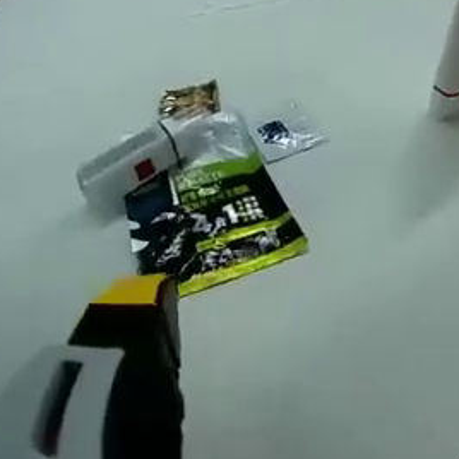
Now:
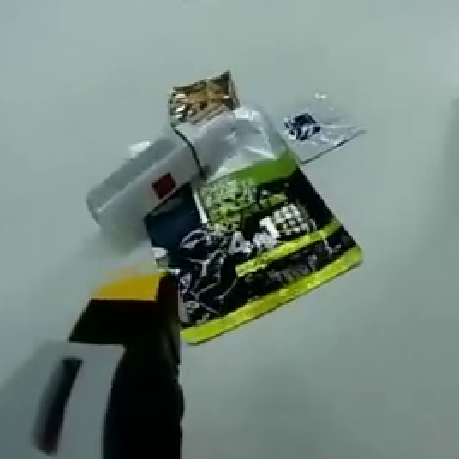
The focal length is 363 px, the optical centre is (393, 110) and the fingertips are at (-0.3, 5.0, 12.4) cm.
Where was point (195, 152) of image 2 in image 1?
[175, 144]
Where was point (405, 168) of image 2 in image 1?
[361, 175]
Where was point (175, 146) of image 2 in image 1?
[158, 137]
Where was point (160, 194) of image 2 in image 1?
[140, 176]
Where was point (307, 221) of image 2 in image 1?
[264, 211]
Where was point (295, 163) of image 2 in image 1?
[261, 162]
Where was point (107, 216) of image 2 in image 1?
[93, 189]
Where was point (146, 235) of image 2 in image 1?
[124, 210]
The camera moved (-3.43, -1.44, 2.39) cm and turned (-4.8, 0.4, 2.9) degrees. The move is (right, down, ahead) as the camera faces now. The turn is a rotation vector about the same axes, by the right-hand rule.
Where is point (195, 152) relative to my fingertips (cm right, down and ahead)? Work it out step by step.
Same point in image 1: (175, 144)
Lens distortion: significant, but it mostly cancels in the depth
With the camera's turn undone = (175, 144) rotated by (4.8, -0.4, -2.9) degrees = (174, 125)
Parallax in y = 125 - 152 = -27 px
Pixels from centre = 125 - 110 = 15 px
Depth = (focal length * move down - pixels from centre * move ahead) / parallax = (363 * (-1.44) - 15 * 2.39) / (-27) = (-522.72 - 35.85) / (-27) = -558.57 / (-27) = 20.7 cm
Right of the camera: about -12.7 cm
Down from the camera: about 2.7 cm
From the fingertips = (right, down, depth) - fingertips = (-12.7, 2.7, 20.7) - (-0.3, 5.0, 12.4) = (-12.4, -2.3, 8.3) cm
Is that point where the fingertips would close? no
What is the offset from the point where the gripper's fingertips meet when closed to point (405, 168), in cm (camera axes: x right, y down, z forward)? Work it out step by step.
Same point in image 1: (361, 175)
Lens distortion: small
With the camera's turn undone = (361, 175) rotated by (4.8, -0.4, -2.9) degrees = (361, 146)
Parallax in x = 361 - 405 = -44 px
Pixels from centre = 361 - 393 = -32 px
Depth = (focal length * move right - pixels from centre * move ahead) / parallax = (363 * (-3.43) - (-32) * 2.39) / (-44) = (-1245.09 - (-76.48)) / (-44) = -1168.61 / (-44) = 26.6 cm
Right of the camera = (x - centre x) * depth / focal length = (405 - 393) * 26.6 / 363 = 0.9 cm
Down from the camera = (y - centre y) * depth / focal length = (168 - 110) * 26.6 / 363 = 4.3 cm
From the fingertips = (right, down, depth) - fingertips = (0.9, 4.3, 26.6) - (-0.3, 5.0, 12.4) = (1.2, -0.7, 14.2) cm
Is that point where the fingertips would close? no
